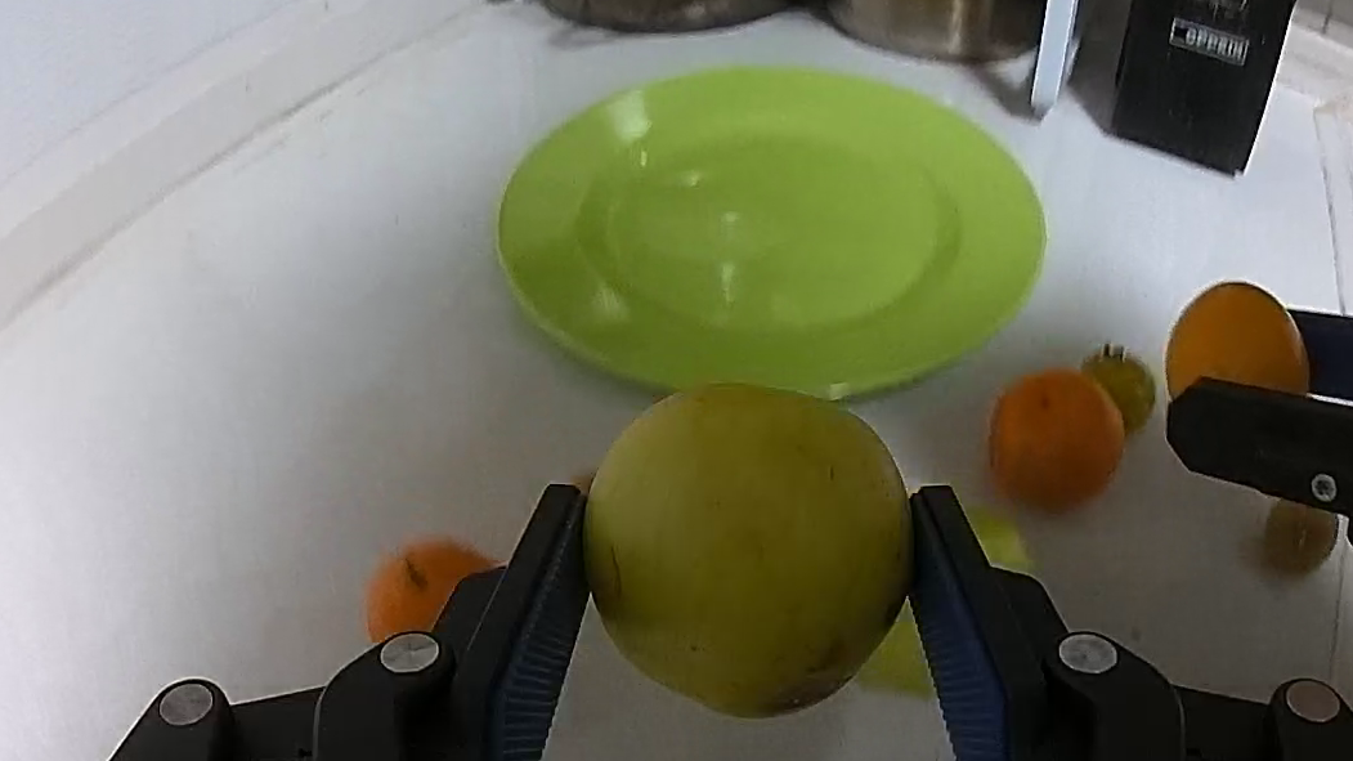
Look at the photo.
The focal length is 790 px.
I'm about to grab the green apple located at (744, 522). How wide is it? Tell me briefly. Around 4.4 cm across.
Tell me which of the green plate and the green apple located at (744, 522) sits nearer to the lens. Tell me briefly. The green apple, by the look of it.
